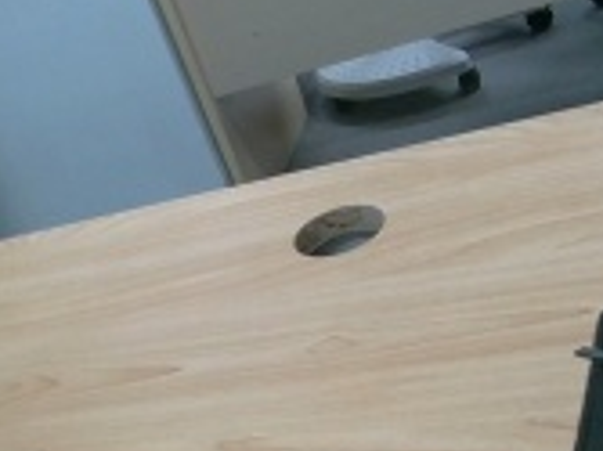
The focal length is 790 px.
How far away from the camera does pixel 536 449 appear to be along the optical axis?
26.3cm

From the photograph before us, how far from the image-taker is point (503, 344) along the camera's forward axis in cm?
31.1

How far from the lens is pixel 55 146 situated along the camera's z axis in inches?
69.20

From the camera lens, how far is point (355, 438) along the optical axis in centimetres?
29.0

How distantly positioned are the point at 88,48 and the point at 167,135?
0.24 meters

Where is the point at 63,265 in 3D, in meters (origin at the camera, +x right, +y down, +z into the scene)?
(-0.159, 0.026, 0.507)

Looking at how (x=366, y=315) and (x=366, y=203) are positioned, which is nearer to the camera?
(x=366, y=315)

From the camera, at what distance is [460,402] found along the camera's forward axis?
0.29m

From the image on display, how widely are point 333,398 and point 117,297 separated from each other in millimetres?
181

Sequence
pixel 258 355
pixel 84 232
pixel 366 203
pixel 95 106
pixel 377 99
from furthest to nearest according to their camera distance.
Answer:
pixel 377 99, pixel 95 106, pixel 84 232, pixel 366 203, pixel 258 355

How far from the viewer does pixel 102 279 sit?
0.47 metres

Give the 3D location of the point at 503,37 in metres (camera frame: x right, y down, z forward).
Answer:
(0.521, -0.492, 2.237)

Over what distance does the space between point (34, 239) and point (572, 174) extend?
0.37 m

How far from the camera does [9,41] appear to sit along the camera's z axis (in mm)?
1635

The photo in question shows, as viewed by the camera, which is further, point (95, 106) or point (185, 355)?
point (95, 106)

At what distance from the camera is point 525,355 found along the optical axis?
0.993ft

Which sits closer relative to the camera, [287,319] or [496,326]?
[496,326]

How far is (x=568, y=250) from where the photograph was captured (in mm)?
352

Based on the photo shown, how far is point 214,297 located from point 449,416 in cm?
16.1

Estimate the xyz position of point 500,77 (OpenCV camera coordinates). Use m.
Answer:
(0.465, -0.351, 2.021)

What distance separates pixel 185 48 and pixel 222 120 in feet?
0.56

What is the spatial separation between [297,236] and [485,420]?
18.3cm

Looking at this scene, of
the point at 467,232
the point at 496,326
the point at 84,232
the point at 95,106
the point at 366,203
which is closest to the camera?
the point at 496,326
